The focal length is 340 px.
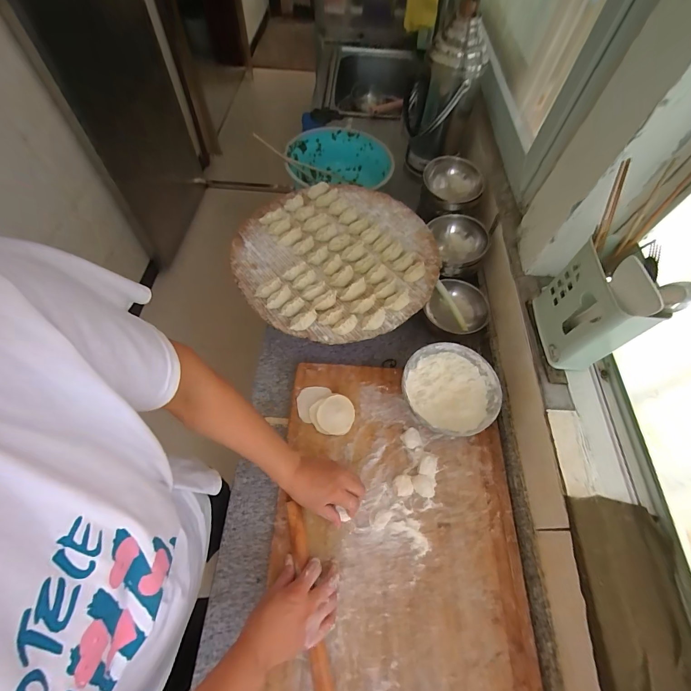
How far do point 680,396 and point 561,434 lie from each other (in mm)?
163

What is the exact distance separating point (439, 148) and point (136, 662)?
3.726 ft

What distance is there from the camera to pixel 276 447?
19.17 inches

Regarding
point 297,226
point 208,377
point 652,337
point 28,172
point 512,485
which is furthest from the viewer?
point 28,172

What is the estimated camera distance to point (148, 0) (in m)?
1.669

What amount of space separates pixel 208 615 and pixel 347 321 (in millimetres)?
500

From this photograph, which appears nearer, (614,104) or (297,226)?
(614,104)

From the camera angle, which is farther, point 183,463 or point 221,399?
point 183,463

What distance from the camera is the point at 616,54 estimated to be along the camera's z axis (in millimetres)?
492

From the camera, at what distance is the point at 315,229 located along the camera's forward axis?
0.736 meters

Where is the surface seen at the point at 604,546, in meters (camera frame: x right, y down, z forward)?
(0.328, 0.254, 0.433)

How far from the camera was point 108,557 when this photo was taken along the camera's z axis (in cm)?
25.7

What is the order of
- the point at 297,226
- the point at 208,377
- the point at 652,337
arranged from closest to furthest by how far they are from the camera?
the point at 208,377
the point at 652,337
the point at 297,226

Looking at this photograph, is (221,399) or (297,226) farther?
(297,226)

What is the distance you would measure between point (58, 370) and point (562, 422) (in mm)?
599

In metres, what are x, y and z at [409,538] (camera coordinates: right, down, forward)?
(0.102, 0.308, 0.545)

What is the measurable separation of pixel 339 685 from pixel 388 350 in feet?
1.764

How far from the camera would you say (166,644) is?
39.1 centimetres

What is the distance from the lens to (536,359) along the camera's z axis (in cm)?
57.2

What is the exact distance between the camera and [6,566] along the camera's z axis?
0.192m

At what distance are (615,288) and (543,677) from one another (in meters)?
0.526

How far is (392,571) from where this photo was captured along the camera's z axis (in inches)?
20.61

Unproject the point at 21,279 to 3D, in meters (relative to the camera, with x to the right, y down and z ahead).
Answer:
(-0.196, -0.040, 0.206)
